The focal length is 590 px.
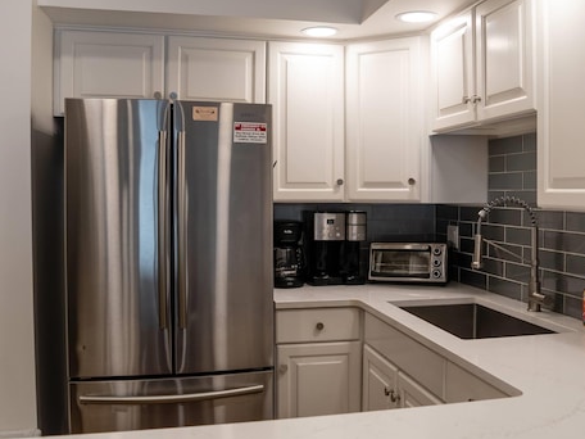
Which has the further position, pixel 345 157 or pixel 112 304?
pixel 345 157

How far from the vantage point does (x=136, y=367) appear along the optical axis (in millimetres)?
2438

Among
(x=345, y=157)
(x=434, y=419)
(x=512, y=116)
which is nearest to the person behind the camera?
(x=434, y=419)

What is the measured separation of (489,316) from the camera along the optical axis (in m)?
2.48

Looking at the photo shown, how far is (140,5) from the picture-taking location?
2576 millimetres

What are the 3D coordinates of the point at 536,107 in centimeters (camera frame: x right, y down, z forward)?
(79, -37, 187)

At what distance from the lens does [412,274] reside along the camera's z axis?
295 centimetres

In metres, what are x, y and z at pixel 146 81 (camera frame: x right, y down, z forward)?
(-0.67, -0.64, 2.79)

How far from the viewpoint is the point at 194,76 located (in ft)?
9.29

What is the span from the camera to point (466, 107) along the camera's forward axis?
2.38m

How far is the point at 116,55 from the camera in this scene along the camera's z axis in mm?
2774

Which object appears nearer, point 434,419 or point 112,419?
point 434,419

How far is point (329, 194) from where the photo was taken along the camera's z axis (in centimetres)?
295

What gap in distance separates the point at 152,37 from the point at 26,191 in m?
0.89

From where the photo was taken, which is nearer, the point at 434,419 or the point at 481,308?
the point at 434,419

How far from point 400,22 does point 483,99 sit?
64 cm

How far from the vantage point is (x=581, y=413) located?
1.18 m

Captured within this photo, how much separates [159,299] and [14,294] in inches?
24.2

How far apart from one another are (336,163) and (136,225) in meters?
1.04

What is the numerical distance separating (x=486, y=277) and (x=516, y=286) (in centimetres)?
27

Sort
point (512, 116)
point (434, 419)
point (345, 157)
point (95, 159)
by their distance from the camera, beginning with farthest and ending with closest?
point (345, 157), point (95, 159), point (512, 116), point (434, 419)

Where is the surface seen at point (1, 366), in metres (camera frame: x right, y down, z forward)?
(-1.17, 0.60, 2.52)

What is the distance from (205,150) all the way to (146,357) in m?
0.86
